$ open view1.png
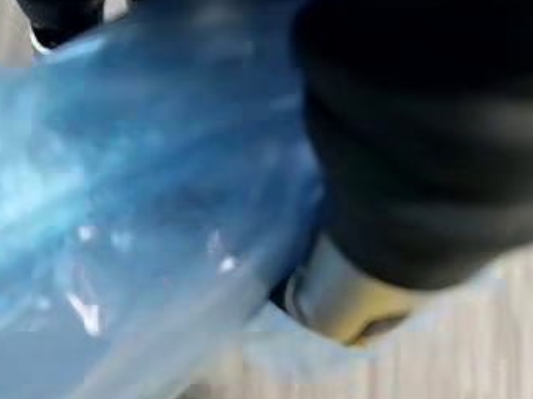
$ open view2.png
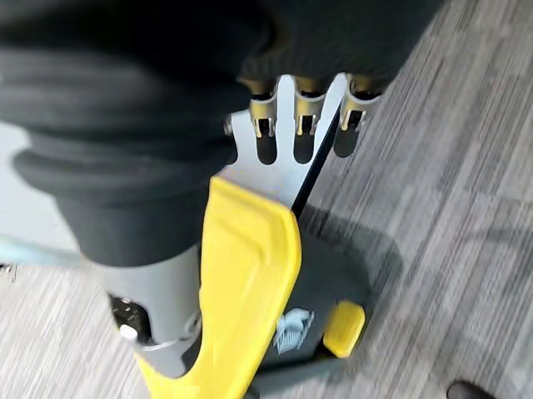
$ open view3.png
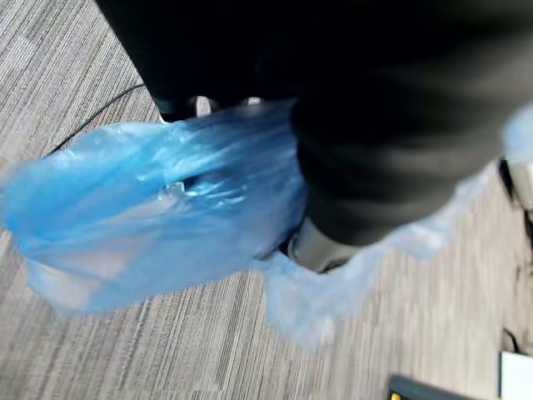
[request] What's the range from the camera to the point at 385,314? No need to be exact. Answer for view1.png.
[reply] Close to 9 centimeters.
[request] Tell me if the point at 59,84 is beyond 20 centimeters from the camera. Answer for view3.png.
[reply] yes
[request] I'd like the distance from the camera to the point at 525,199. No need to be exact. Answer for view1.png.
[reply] Close to 6 centimeters.
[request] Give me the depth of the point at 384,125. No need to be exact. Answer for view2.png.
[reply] The point at 384,125 sits about 77 centimeters away.
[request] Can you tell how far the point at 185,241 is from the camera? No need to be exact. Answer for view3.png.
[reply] It's 11 centimeters away.
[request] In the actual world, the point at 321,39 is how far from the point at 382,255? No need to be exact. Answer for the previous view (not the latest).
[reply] Roughly 68 centimeters in a straight line.
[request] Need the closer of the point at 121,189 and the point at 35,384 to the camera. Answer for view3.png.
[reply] Closer: the point at 121,189
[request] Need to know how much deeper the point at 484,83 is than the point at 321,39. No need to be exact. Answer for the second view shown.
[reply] I'd say 58 centimeters.
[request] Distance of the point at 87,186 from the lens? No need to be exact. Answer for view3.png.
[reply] I'd estimate 11 centimeters.
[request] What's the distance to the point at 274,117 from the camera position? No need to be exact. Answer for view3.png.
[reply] Estimated at 10 centimeters.
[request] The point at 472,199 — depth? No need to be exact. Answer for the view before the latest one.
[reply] 58 centimeters from the camera.
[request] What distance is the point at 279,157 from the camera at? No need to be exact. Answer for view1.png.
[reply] It's 10 centimeters away.
